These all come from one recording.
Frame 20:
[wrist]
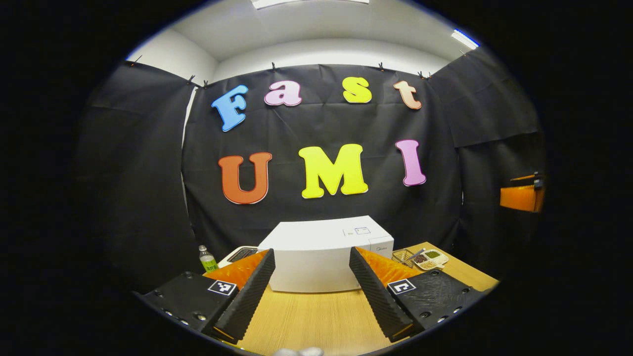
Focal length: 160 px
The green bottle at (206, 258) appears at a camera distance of 408 millimetres.
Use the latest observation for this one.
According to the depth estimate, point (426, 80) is 731 millimetres from the camera.
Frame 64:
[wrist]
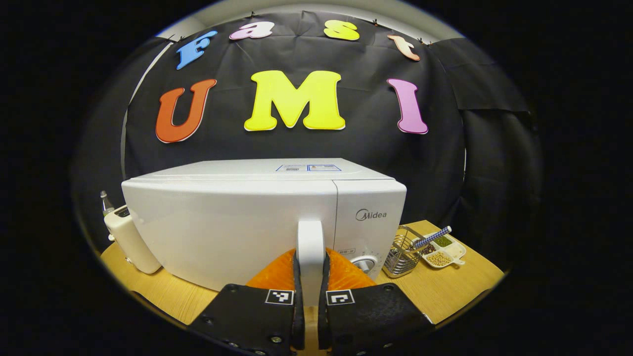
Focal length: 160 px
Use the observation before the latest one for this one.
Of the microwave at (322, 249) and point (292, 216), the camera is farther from point (292, 216).
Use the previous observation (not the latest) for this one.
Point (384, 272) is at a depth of 89 millimetres.
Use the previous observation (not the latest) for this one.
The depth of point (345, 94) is 817 millimetres.
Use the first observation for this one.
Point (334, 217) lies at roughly 787 millimetres from the camera.
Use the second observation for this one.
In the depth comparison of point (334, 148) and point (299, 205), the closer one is point (299, 205).
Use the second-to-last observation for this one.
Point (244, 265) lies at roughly 103 millimetres from the camera.
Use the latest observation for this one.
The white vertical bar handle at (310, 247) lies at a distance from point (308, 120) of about 490 millimetres.
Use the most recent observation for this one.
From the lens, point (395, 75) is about 483 millimetres away.
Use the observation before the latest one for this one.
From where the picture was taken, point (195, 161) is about 703 millimetres away.
